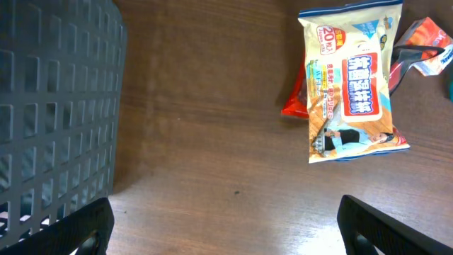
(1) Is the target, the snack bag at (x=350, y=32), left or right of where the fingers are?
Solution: Right
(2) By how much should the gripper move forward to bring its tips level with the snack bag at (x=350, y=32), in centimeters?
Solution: ~25.2 centimeters
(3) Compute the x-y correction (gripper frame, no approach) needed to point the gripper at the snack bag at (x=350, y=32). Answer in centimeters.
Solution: Right 16.0 centimeters, up 5.4 centimeters
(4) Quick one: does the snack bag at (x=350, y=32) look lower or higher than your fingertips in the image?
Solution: Higher
